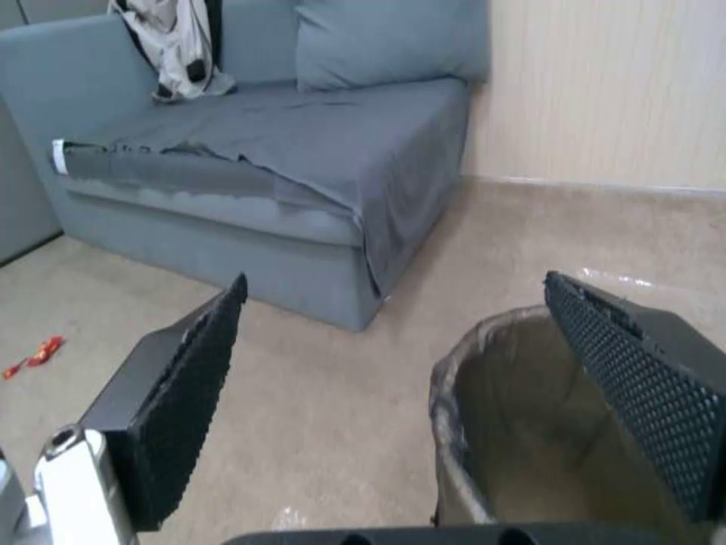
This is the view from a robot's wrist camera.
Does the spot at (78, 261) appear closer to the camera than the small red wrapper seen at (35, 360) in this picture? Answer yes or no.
no
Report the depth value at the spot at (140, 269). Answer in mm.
It's 1190 millimeters away.
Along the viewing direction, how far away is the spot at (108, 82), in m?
Estimated at 1.398 meters.
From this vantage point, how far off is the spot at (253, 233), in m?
0.911 meters.
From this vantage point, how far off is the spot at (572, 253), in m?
It's roughly 0.947 meters from the lens.
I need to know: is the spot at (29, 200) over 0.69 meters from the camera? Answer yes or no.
yes
